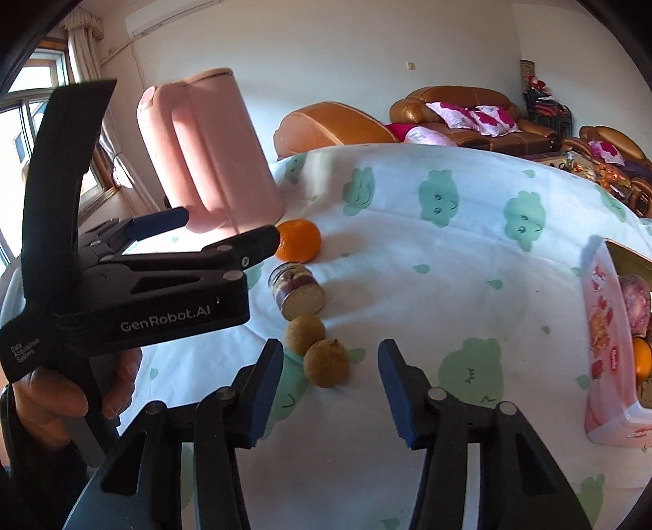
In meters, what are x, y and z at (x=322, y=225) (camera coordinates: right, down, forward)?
(-0.007, -0.063, 0.277)

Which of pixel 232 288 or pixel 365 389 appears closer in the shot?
pixel 232 288

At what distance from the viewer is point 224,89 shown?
0.195m

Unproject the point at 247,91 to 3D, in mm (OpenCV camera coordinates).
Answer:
(-688, -1600, 1583)

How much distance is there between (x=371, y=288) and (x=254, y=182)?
190mm

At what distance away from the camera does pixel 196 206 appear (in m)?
0.195

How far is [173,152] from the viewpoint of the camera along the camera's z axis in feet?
0.524

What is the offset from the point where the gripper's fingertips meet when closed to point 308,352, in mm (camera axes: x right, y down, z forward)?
(-12, 3, 7)

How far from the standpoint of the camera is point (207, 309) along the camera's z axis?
0.079 m

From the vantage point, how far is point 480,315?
151 millimetres

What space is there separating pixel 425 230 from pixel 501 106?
3.388 m

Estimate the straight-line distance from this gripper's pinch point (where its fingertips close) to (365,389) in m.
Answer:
0.034

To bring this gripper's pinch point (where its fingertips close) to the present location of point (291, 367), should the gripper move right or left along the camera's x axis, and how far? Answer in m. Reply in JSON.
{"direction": "left", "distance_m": 0.025}

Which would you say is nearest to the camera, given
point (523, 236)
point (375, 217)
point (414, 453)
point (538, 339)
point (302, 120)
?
point (414, 453)

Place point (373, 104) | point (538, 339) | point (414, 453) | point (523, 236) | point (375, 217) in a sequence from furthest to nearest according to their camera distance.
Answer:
1. point (373, 104)
2. point (375, 217)
3. point (523, 236)
4. point (538, 339)
5. point (414, 453)

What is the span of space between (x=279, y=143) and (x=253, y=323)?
71.26 inches

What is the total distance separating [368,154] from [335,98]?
87.56 inches

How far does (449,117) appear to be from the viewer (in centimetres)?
167.5

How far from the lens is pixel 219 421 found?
0.060 meters

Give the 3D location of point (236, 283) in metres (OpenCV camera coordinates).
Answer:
(-0.032, 0.001, 0.082)

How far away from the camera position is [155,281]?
0.255 ft

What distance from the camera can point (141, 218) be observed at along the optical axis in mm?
145

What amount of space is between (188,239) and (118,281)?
0.295 meters

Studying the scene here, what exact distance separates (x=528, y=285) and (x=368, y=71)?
2.599 m

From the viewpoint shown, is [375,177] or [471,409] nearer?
[471,409]

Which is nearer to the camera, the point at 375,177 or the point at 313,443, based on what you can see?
the point at 313,443

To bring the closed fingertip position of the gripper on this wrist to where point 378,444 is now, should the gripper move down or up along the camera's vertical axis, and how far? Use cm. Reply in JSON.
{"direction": "down", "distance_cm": 4.9}
